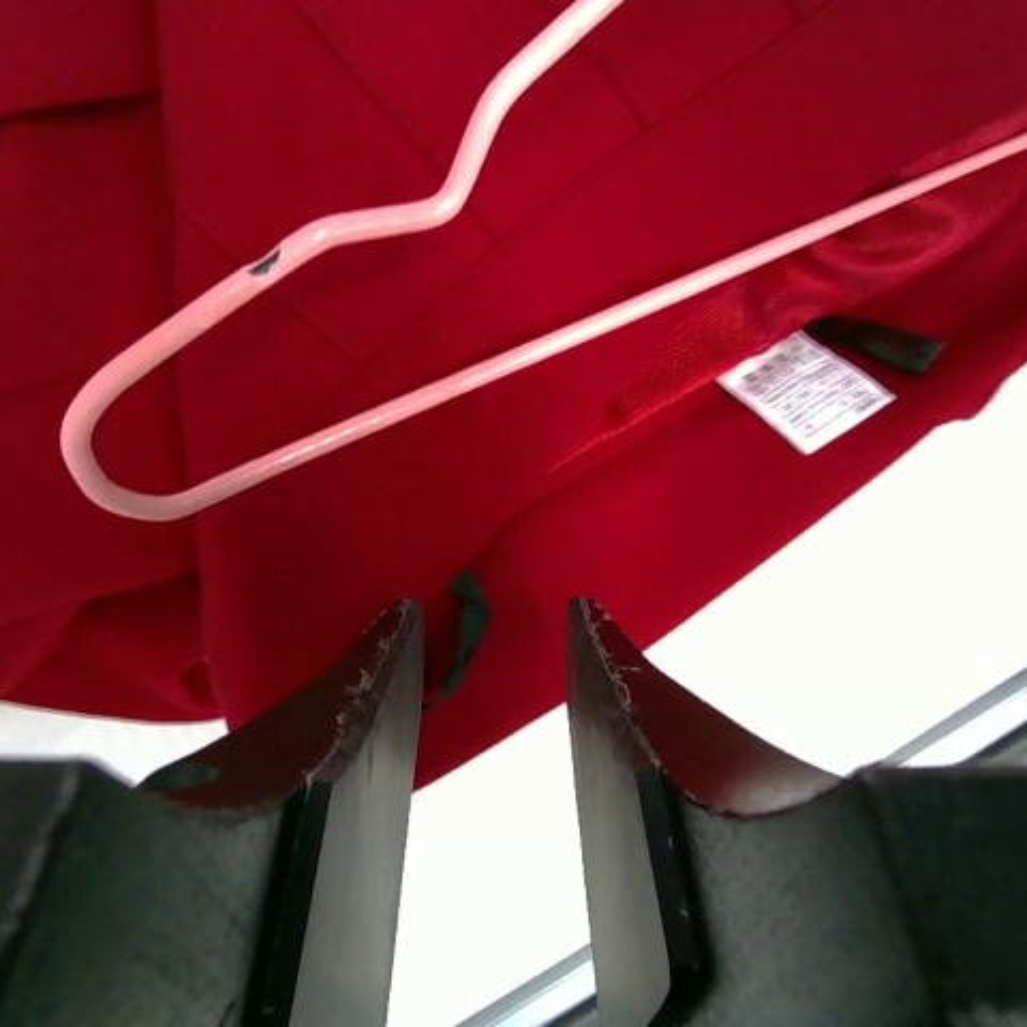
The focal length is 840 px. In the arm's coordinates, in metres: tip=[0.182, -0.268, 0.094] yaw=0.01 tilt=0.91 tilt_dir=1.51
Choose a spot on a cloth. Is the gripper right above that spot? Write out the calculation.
Cloth: pixel (41, 172)
Spot straight below the gripper: (483, 607)
Error right in the image: about -0.100 m
Error up in the image: about 0.100 m
Image right, in the arm's axes = (cos(yaw), sin(yaw)) = (cos(0.01), sin(0.01)) = (1.000, 0.010)
Image up, in the arm's axes = (-sin(yaw), cos(yaw)) = (-0.010, 1.000)
Move = error right * image right + error up * image up = -0.100 * (1.000, 0.010) + 0.100 * (-0.010, 1.000) = (-0.101, 0.099) m
Goal = tip + move = (0.182, -0.268) + (-0.101, 0.099) = (0.081, -0.169) m
Distance to move = sqrt((-0.101)^2 + 0.099^2) = 0.141 m
Lined up (within 0.02 m)? 0.141 >= 0.02, so no
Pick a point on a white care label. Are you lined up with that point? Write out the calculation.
White care label: pixel (799, 386)
Spot straight below the gripper: (483, 607)
Error right in the image: about 0.081 m
Error up in the image: about 0.052 m
Image right, in the arm's axes = (cos(yaw), sin(yaw)) = (cos(0.01), sin(0.01)) = (1.000, 0.010)
Image up, in the arm's axes = (-sin(yaw), cos(yaw)) = (-0.010, 1.000)
Move = error right * image right + error up * image up = 0.081 * (1.000, 0.010) + 0.052 * (-0.010, 1.000) = (0.080, 0.053) m
Goal = tip + move = (0.182, -0.268) + (0.080, 0.053) = (0.262, -0.215) m
Distance to move = sqrt(0.080^2 + 0.053^2) = 0.096 m
Lined up (within 0.02 m)? 0.096 >= 0.02, so no
